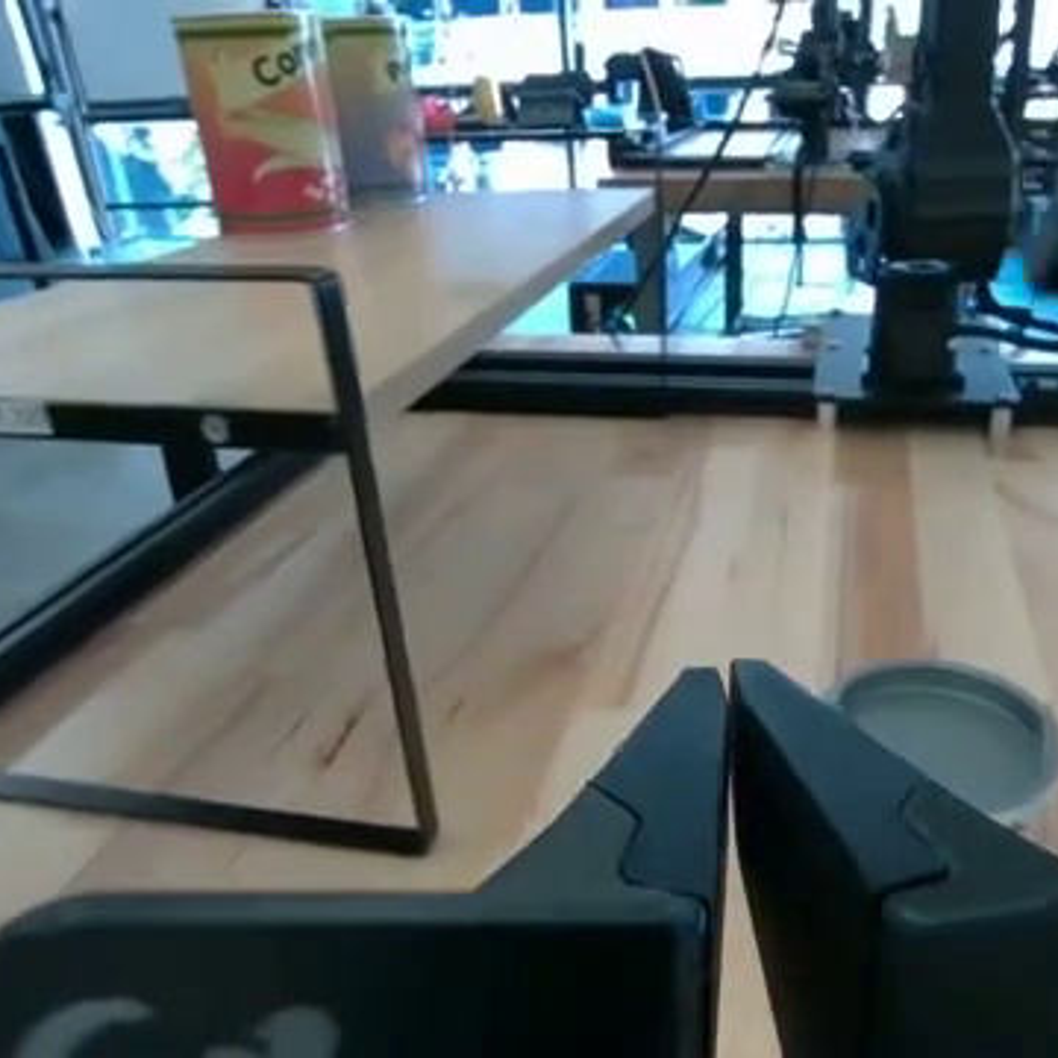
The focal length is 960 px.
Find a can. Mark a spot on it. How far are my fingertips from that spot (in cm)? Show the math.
Where the fingertips would meet: at (720, 706), depth ≈ 11.0 cm
Can: at (248, 54), depth ≈ 43.7 cm
Forward = object depth − fingertip depth = 43.7 − 11.0 = 32.7 cm
Right of the fingertips ≈ -18.7 cm
Down from the fingertips ≈ -24.3 cm
Distance = √(forward² + right² + down²) = √(32.7² + (-18.7)² + (-24.3)²) = 44.8 cm
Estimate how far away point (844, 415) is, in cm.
62.2
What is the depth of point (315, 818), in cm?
31.9
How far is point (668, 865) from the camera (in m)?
0.062
